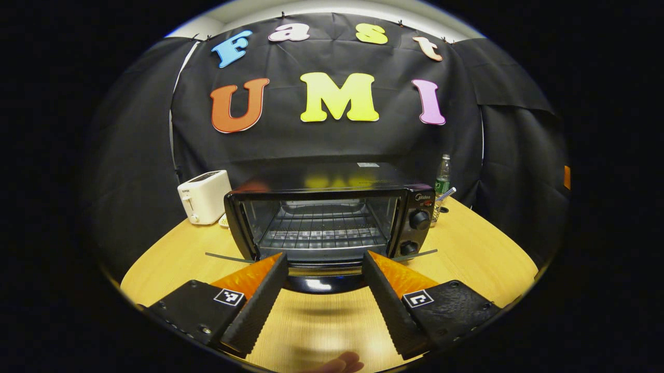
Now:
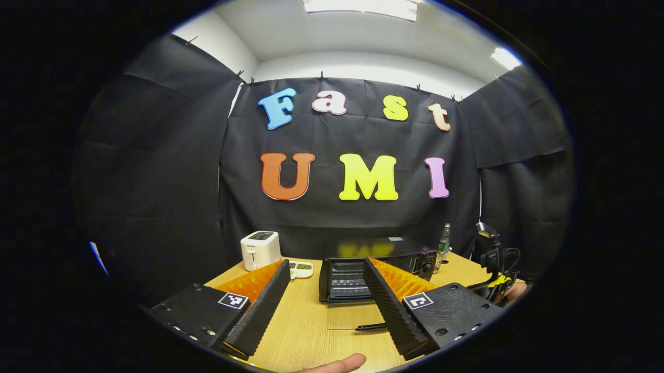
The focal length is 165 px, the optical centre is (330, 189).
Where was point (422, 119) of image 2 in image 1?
[405, 46]
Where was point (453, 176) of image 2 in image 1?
[449, 105]
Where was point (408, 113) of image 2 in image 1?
[388, 39]
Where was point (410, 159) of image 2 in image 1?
[392, 79]
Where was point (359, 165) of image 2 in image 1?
[325, 83]
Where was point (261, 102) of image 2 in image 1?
[215, 49]
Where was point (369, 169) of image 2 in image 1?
[339, 86]
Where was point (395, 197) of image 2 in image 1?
[375, 117]
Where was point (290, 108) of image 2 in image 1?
[244, 45]
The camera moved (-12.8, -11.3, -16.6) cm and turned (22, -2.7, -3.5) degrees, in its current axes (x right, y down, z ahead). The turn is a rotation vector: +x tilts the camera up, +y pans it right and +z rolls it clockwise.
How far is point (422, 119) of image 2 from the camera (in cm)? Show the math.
Match in image 1: (405, 46)
Lens distortion: too large to triangulate
Depth by eye ≈ 92.3 cm
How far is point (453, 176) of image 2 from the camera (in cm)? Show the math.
Match in image 1: (449, 105)
Lens distortion: too large to triangulate
Depth by eye ≈ 87.0 cm
